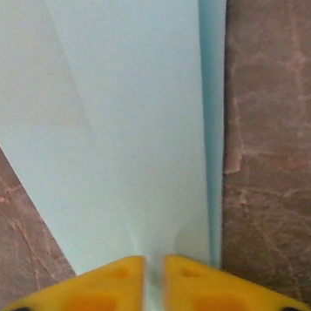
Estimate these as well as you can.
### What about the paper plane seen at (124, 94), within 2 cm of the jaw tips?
No.

